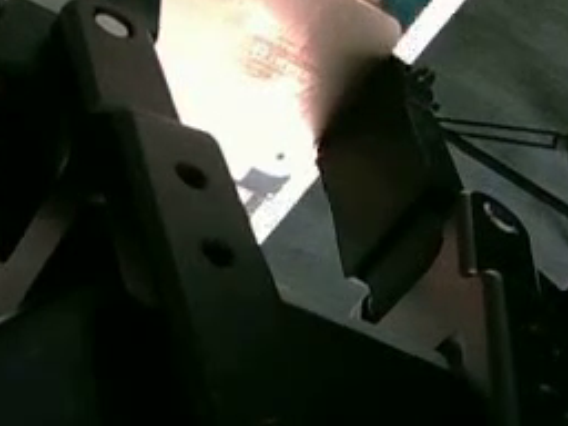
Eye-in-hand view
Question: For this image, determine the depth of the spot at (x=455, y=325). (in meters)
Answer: 0.103 m

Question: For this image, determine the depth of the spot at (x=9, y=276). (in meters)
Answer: 0.099 m

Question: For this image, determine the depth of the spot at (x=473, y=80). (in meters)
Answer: 1.425 m

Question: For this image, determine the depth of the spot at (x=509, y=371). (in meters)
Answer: 0.089 m

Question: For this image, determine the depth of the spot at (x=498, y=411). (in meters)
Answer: 0.085 m

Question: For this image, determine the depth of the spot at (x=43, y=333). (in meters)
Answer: 0.072 m

